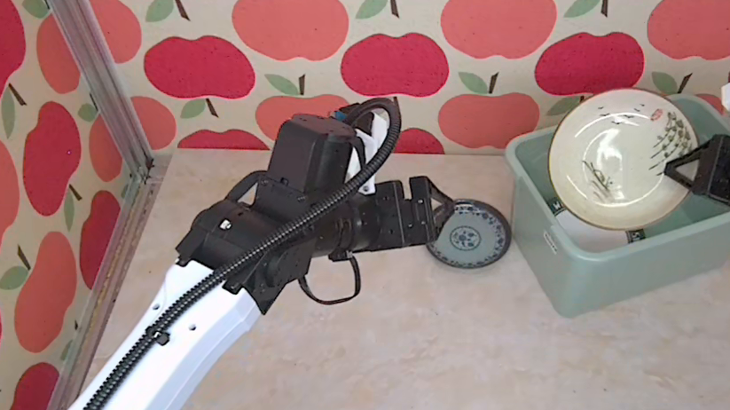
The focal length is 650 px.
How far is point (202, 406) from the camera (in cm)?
92.4
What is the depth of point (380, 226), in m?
0.630
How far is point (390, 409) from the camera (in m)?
0.925
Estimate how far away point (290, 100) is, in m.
1.169
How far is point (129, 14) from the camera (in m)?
1.036
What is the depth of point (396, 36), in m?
1.076
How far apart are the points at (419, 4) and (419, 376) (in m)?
0.578
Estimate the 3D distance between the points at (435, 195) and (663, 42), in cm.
64.5
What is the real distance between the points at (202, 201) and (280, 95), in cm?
23.9
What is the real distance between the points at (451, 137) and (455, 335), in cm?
41.6
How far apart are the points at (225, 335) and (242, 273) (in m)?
0.048
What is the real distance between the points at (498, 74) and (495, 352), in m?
0.484
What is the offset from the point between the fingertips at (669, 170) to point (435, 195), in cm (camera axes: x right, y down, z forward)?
-28.9, 3.5, -13.4
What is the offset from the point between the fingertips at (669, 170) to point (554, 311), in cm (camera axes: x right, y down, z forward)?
-9.0, 20.4, 23.3
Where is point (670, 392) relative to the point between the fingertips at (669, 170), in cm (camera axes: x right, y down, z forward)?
6.1, 31.1, 15.4
